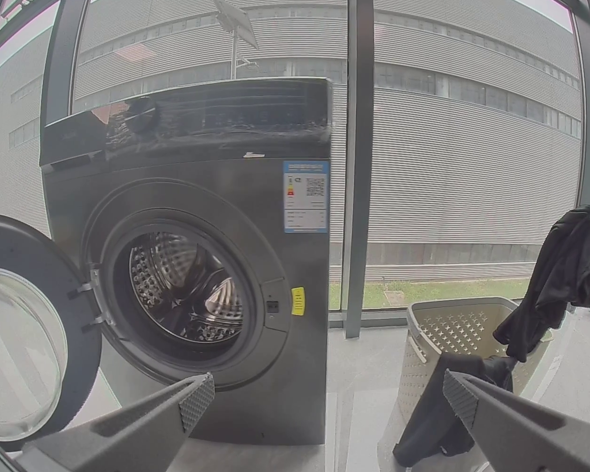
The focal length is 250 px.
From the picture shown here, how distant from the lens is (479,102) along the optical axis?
877mm

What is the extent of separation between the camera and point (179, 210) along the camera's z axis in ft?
1.308

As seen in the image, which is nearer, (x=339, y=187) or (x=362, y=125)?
(x=362, y=125)

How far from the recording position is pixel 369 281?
112.3cm

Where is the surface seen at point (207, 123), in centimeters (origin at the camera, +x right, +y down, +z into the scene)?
(-13.2, -16.9, 34.7)

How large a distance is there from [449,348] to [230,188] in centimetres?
79.2

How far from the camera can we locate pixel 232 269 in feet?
1.351

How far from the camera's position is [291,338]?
0.438 meters

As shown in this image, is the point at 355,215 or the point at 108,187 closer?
the point at 108,187

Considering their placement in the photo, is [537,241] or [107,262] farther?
[537,241]

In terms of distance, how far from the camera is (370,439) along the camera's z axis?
0.543m

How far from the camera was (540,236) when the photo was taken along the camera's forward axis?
101.1 centimetres

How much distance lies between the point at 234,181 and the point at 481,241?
124.2 centimetres

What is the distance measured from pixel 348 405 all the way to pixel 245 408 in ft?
1.218

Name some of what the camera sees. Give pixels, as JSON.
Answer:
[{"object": "steel drum", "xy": [183, 288]}]

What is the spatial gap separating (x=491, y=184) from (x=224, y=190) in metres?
1.231

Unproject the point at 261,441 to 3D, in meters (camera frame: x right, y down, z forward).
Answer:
(-0.103, 0.543, 0.529)

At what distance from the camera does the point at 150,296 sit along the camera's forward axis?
1.825ft
